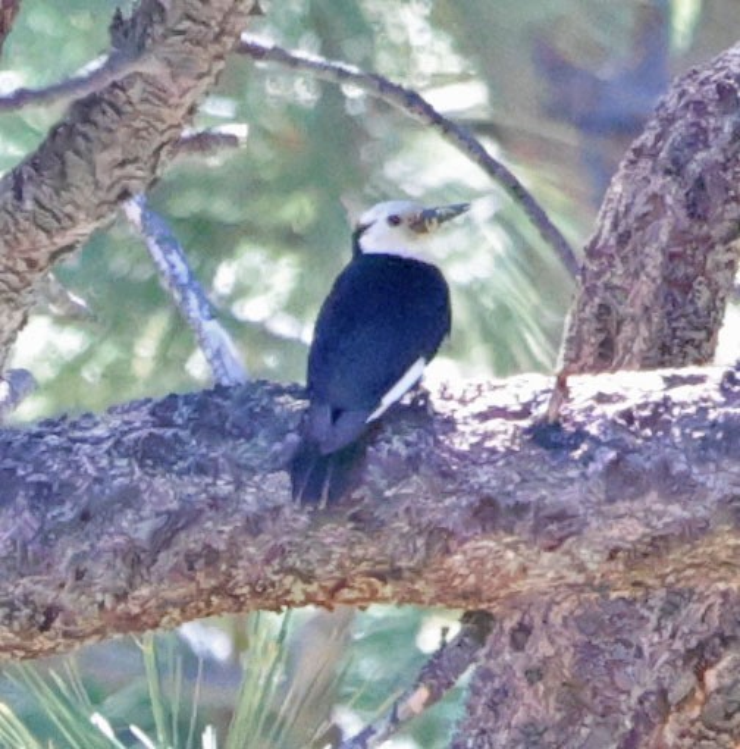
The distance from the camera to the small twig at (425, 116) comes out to 180 centimetres.
